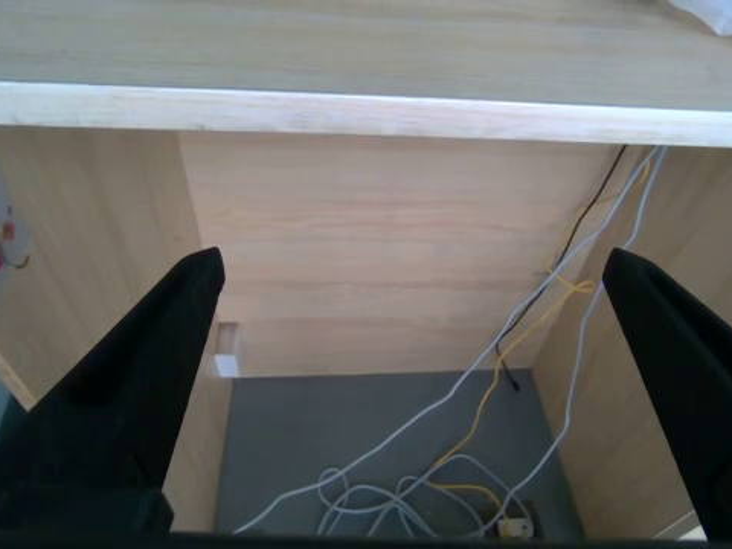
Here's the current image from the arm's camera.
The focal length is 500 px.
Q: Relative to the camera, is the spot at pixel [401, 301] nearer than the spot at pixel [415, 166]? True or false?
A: false
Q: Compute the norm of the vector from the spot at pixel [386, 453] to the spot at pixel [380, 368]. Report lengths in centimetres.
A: Around 20.2 cm.
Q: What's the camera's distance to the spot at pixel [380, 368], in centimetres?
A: It's about 122.0 cm away.
